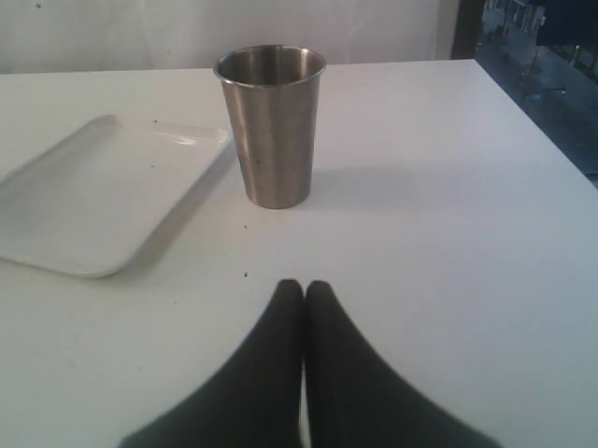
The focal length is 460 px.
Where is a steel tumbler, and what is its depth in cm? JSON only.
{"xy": [271, 126], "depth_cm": 35.0}
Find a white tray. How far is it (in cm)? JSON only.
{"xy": [93, 191], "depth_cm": 44.4}
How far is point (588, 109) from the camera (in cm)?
215.8
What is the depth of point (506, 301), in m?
0.322
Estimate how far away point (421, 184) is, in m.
0.444
